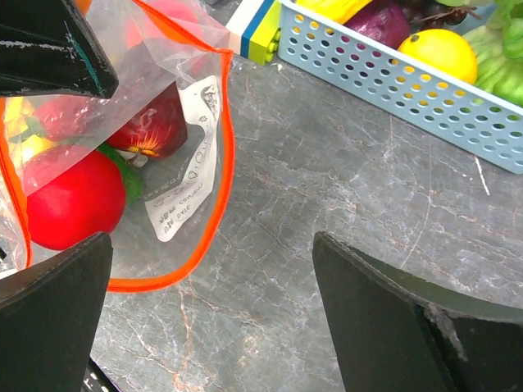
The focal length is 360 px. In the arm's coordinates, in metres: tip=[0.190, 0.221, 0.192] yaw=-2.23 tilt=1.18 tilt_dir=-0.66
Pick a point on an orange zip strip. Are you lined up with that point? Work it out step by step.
Orange zip strip: pixel (143, 284)
Where the gripper would land, going straight down: (217, 273)
Error right in the image ≈ -0.045 m
Error up in the image ≈ -0.015 m
Image right, in the arm's axes = (cos(yaw), sin(yaw)) = (cos(-2.23), sin(-2.23)) = (-0.612, -0.790)
Image up, in the arm's axes = (-sin(yaw), cos(yaw)) = (0.790, -0.612)
Move = error right × image right + error up × image up = -0.045 × (-0.612, -0.790) + (-0.015) × (0.790, -0.612) = (0.016, 0.045) m
New position = tip + move = (0.190, 0.221) + (0.016, 0.045) = (0.206, 0.266) m
Distance to move = √(0.016² + 0.045²) = 0.048 m
Lined up (within 0.02 m)? 0.048 ≥ 0.02, so no
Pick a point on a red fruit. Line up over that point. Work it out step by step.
Red fruit: pixel (75, 207)
Where the gripper would land, going straight down: (217, 273)
Error right in the image ≈ -0.092 m
Error up in the image ≈ 0.035 m
Image right, in the arm's axes = (cos(yaw), sin(yaw)) = (cos(-2.23), sin(-2.23)) = (-0.612, -0.790)
Image up, in the arm's axes = (-sin(yaw), cos(yaw)) = (0.790, -0.612)
Move = error right × image right + error up × image up = -0.092 × (-0.612, -0.790) + 0.035 × (0.790, -0.612) = (0.084, 0.051) m
New position = tip + move = (0.190, 0.221) + (0.084, 0.051) = (0.274, 0.272) m
Distance to move = √(0.084² + 0.051²) = 0.098 m
Lined up to begin with (within 0.02 m)? 0.098 ≥ 0.02, so no
